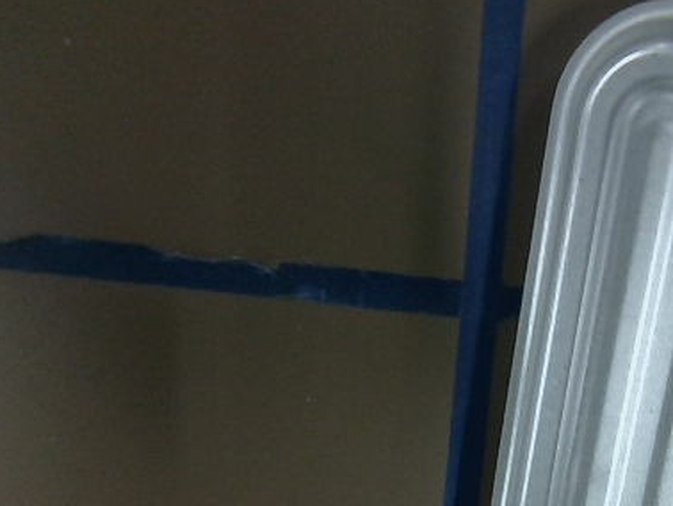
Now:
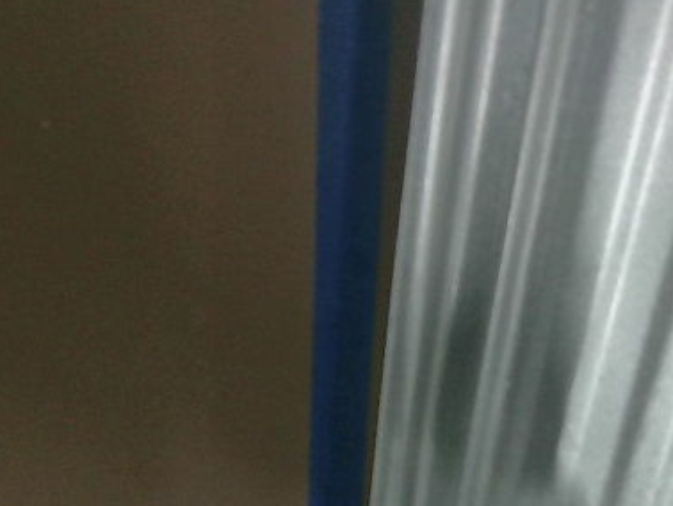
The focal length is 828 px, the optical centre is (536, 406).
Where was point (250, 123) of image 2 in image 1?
[415, 399]
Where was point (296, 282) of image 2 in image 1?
[433, 485]
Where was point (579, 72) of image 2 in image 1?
[593, 367]
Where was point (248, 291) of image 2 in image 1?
[405, 490]
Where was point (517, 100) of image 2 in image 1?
[560, 383]
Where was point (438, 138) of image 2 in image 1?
[517, 404]
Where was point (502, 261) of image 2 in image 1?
[553, 469]
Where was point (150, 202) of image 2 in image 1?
[356, 442]
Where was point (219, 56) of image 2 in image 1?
[402, 366]
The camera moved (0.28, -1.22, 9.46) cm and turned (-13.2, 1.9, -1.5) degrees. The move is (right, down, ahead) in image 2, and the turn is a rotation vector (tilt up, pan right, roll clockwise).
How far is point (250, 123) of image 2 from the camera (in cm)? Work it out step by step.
Match in image 1: (415, 399)
Lens distortion: small
Corrected for the turn = (415, 399) rotated by (13.2, -1.9, 1.5) degrees = (385, 200)
Parallax in x = 385 − 250 = 135 px
Pixels from centre = 385 − 536 = -151 px
Depth = (focal length × move right − pixels from centre × move ahead) / parallax = (828 × 0.28 − (-151) × 9.46) / 135 = (231.84 − (-1428.46)) / 135 = 1660.3 / 135 = 12.3 cm
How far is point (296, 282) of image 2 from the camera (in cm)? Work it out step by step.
Match in image 1: (433, 485)
Lens distortion: small
Corrected for the turn = (433, 485) rotated by (13.2, -1.9, 1.5) degrees = (405, 290)
Parallax in x = 405 − 296 = 109 px
Pixels from centre = 405 − 536 = -131 px
Depth = (focal length × move right − pixels from centre × move ahead) / parallax = (828 × 0.28 − (-131) × 9.46) / 109 = (231.84 − (-1239.26)) / 109 = 1471.1 / 109 = 13.5 cm
